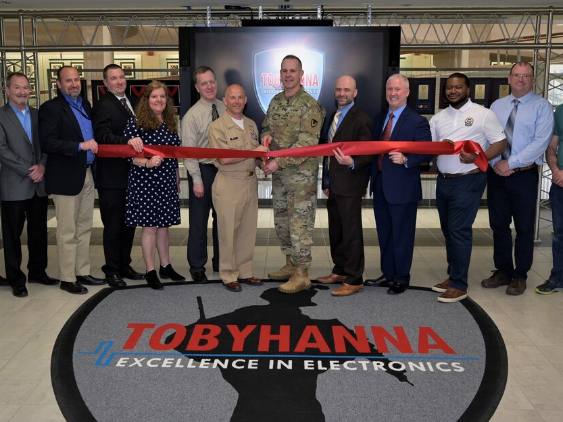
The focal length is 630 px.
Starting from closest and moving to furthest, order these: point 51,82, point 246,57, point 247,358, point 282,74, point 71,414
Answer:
point 71,414 → point 247,358 → point 282,74 → point 246,57 → point 51,82

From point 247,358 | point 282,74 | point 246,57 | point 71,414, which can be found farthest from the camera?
point 246,57

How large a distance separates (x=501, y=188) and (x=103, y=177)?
328cm

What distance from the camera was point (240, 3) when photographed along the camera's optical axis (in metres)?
7.05

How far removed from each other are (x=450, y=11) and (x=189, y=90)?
10.6 ft

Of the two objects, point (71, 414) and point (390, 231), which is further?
point (390, 231)

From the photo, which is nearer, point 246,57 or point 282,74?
point 282,74

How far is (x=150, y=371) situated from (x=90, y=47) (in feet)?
16.0

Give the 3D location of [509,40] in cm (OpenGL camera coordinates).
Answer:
(280, 208, -767)

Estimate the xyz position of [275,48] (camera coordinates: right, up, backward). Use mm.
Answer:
(-63, 1675, -6484)

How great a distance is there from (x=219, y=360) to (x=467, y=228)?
2.26m

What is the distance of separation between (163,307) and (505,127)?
10.1 feet

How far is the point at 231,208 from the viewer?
5021 mm

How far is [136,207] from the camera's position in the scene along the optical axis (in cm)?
503

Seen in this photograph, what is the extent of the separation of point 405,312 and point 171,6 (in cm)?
462

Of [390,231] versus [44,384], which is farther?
[390,231]

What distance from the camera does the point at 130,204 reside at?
5.05m

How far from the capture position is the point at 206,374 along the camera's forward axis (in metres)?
3.66

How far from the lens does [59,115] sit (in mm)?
4930

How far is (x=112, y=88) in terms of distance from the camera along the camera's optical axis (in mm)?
5035

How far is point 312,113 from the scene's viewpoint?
4905 millimetres

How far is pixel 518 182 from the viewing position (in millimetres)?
5054

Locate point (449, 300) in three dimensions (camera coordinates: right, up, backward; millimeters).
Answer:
(1317, -698, -4900)
